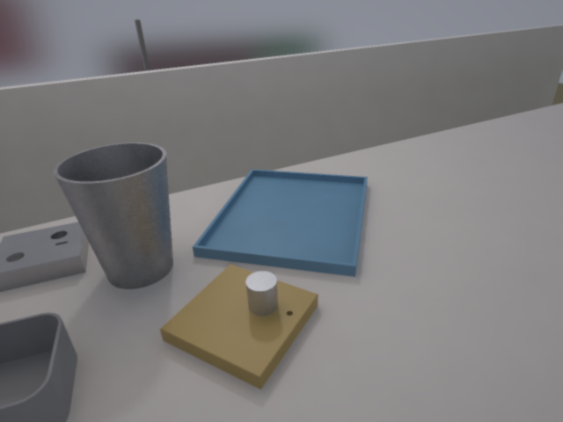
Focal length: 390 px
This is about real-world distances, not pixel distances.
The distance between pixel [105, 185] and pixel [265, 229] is 186 millimeters.
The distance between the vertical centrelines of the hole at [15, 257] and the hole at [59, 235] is 44 millimeters.
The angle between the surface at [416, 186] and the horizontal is 0 deg.
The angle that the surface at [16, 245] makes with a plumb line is 90 deg.
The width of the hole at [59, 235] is 16 millimeters.
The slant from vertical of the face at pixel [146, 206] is 7 deg.
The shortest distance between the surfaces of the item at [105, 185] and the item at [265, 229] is 19 millimeters.
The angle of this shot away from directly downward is 60 deg.
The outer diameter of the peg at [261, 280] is 24 millimeters.
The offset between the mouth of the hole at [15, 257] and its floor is 5 millimeters.
